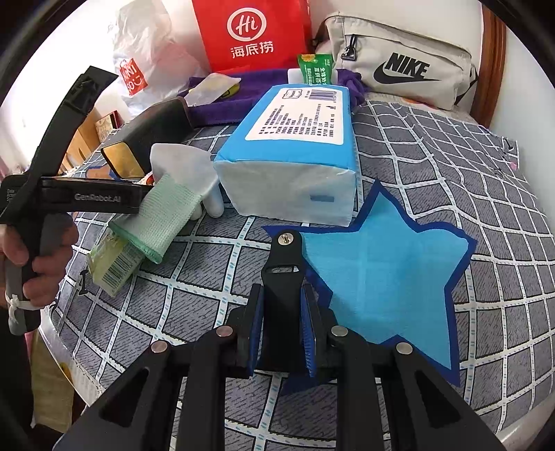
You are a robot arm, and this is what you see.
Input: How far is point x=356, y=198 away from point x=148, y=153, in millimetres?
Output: About 241 mm
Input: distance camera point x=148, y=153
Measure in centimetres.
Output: About 21.3 cm
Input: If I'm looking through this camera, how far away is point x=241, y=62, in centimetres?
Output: About 35.2 cm
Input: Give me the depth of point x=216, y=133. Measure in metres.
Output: About 0.258 m
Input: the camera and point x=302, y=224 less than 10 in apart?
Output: Yes
